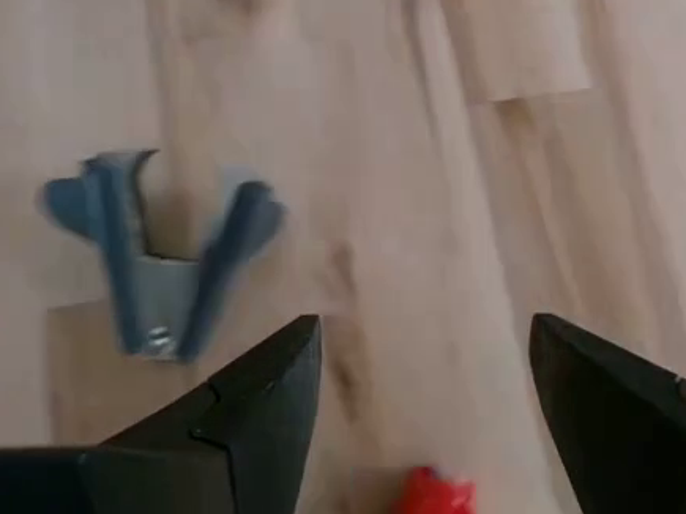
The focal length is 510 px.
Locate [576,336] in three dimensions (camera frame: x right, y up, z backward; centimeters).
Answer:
(4.2, -1.5, -9.0)

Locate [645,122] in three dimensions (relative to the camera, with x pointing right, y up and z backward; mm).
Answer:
(102, 45, -163)

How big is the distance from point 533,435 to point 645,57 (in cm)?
13.2

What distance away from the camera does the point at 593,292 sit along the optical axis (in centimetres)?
15.4

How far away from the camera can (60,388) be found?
15.5 cm

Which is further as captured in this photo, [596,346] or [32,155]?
[32,155]

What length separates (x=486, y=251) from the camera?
0.516 feet

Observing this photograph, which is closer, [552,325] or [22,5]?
[552,325]

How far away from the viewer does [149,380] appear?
0.154 meters

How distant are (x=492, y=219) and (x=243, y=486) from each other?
11.8 cm

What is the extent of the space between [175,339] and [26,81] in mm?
101

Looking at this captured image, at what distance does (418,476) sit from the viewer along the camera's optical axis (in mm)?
142

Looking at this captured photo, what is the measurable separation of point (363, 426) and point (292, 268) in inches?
2.02

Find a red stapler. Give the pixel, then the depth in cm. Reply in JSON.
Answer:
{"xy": [426, 503], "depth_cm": 13.6}

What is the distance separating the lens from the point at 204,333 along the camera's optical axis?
14.6 centimetres

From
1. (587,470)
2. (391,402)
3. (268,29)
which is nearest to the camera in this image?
(587,470)

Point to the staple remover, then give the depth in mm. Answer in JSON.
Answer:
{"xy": [164, 267], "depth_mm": 146}

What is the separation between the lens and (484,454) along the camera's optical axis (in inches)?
5.83

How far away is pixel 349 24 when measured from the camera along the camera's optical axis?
17.1 centimetres
